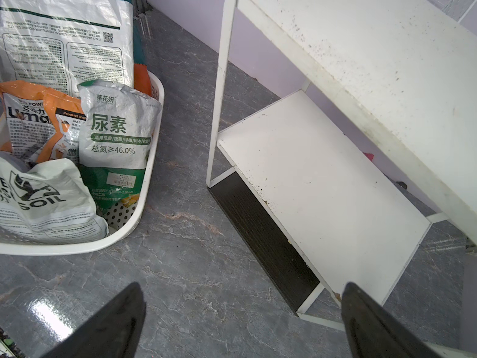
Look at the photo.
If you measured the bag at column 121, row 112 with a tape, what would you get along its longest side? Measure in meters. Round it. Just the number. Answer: 0.18
